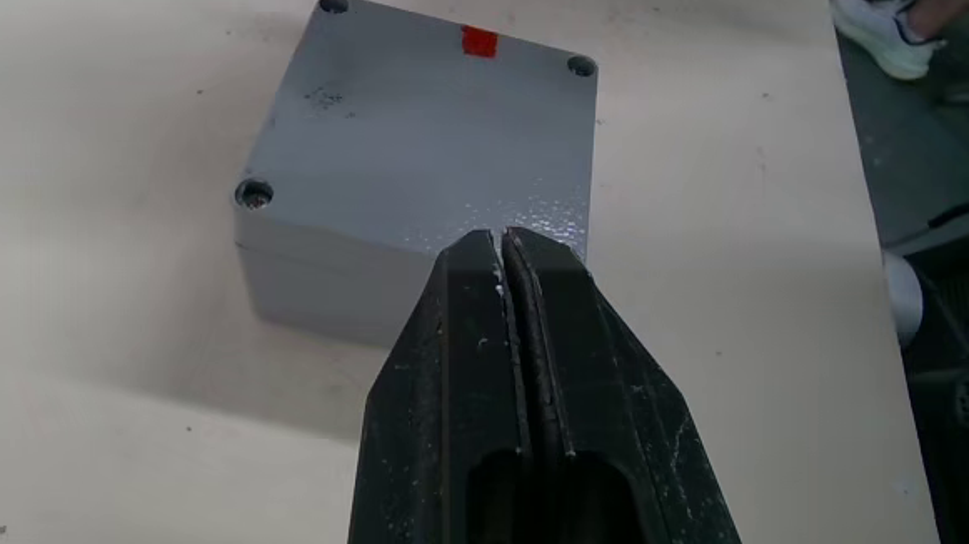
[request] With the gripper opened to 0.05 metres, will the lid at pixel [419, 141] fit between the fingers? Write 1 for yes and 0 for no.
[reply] 0
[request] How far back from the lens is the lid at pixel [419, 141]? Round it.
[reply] 6 inches.
